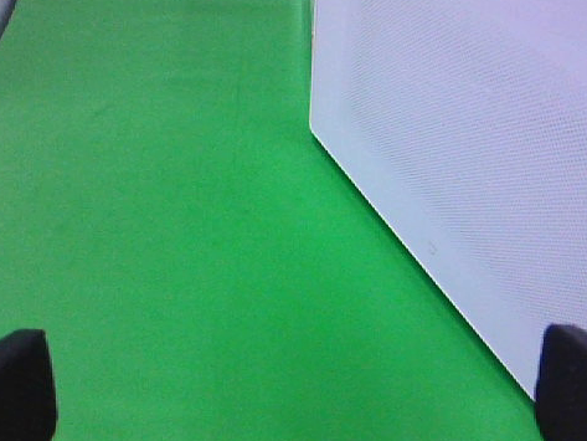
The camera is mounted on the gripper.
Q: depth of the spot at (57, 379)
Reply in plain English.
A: 387 millimeters from the camera.
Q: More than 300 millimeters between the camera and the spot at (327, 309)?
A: yes
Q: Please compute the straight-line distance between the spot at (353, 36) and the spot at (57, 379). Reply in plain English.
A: Close to 287 millimeters.
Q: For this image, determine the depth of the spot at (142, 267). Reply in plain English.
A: I'd say 442 millimeters.
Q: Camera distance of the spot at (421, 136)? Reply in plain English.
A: 369 millimeters or so.
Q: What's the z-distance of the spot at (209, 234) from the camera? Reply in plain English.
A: It's roughly 461 millimeters from the lens.
